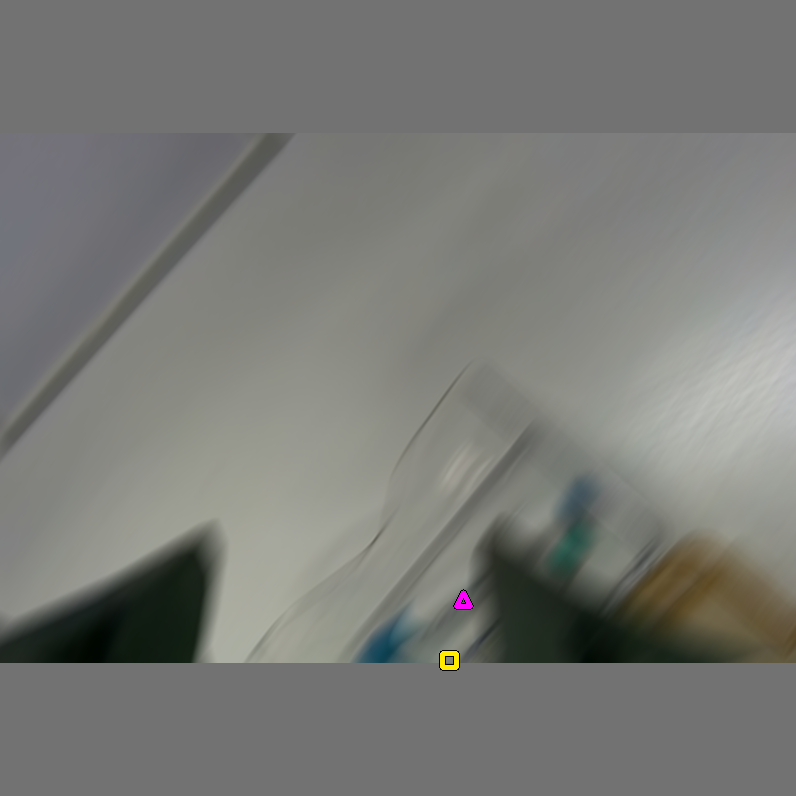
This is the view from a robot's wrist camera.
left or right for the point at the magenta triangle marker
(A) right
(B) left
A
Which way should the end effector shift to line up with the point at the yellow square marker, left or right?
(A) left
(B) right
B
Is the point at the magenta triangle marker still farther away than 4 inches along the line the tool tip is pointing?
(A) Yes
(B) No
B
